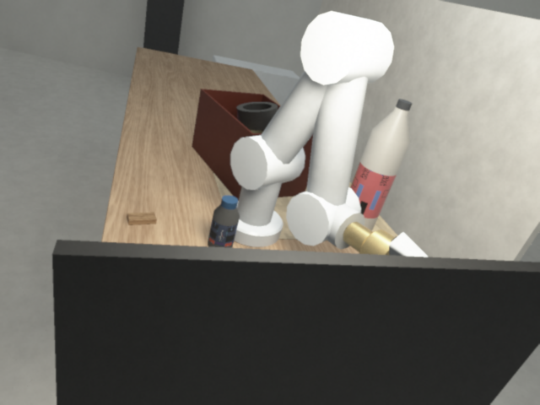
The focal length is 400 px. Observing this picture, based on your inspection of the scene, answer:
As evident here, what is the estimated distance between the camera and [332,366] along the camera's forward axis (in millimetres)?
504

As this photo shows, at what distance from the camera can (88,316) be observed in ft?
1.215

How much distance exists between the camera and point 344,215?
0.704 meters

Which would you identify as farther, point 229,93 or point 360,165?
point 229,93

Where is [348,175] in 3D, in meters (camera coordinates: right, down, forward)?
(0.136, -0.046, 0.702)

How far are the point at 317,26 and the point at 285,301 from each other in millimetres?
397

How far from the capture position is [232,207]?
73.3 cm

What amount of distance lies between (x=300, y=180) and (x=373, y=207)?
7.77 inches

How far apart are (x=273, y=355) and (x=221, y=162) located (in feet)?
2.039

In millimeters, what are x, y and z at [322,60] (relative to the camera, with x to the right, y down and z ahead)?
(77, -208, 589)

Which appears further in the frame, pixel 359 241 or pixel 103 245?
pixel 359 241

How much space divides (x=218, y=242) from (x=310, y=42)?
0.385 m

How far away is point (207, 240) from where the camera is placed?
783mm

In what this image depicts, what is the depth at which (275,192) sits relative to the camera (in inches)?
30.93

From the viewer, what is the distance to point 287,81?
256.0cm

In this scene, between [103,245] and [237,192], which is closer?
[103,245]

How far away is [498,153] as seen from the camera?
3.415 ft
